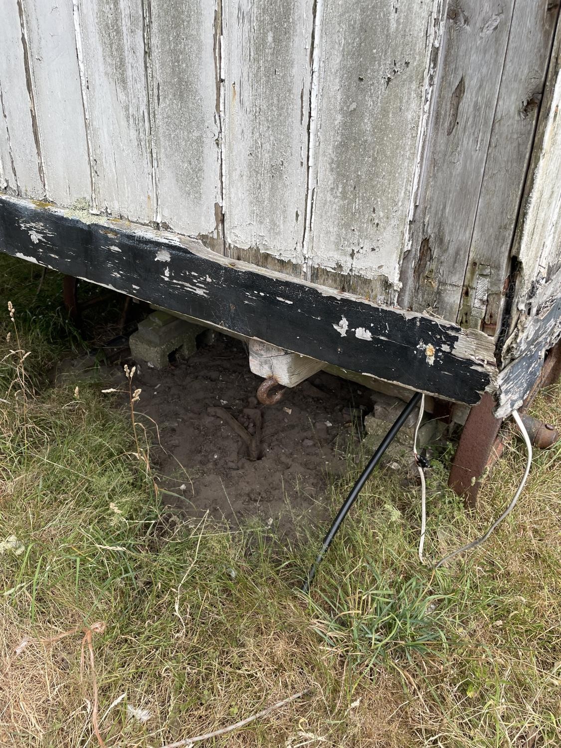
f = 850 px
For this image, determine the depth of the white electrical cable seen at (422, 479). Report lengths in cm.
204.1 cm
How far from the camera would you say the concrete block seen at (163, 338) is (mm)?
2813 mm
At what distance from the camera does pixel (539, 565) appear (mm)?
2057 mm
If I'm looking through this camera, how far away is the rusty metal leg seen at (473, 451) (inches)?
84.7 in
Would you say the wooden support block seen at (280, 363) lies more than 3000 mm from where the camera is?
no
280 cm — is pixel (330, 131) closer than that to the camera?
yes
